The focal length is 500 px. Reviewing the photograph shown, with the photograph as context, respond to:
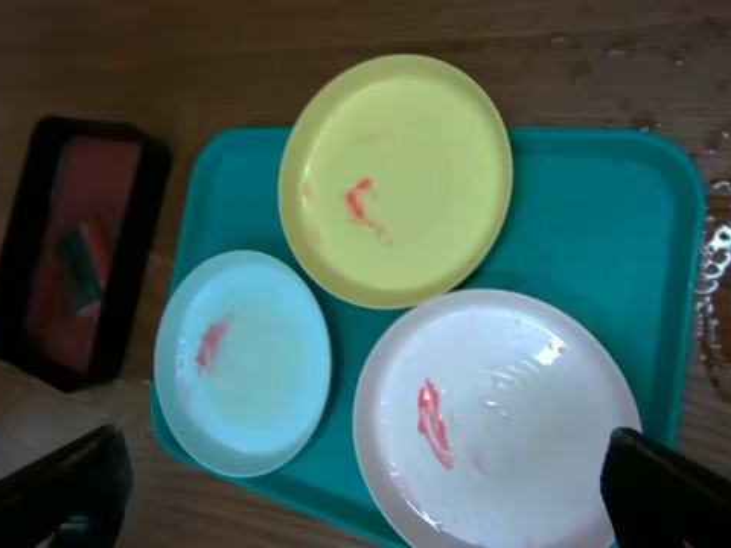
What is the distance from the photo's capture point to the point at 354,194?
39.4 centimetres

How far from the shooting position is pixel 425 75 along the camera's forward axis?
36.0 centimetres

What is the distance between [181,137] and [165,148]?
0.073 ft

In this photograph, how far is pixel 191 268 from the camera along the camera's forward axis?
1.541 feet

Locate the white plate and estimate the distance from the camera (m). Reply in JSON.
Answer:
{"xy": [521, 411], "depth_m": 0.327}

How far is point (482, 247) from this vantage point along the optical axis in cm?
33.9

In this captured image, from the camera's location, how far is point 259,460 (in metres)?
0.410

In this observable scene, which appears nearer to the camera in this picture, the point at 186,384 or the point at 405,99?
the point at 405,99

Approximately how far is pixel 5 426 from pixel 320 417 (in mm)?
438

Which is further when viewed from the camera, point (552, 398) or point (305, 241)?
point (305, 241)

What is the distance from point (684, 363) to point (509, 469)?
0.126m

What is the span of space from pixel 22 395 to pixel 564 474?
58.2 cm

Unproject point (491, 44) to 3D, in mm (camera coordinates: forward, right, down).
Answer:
(375, 96, -175)

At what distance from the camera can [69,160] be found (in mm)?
572

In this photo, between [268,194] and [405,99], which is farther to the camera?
[268,194]

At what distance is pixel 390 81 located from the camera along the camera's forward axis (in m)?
0.374

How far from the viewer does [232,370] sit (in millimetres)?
436

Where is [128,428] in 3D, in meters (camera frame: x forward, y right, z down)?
(0.486, -0.234, 0.153)
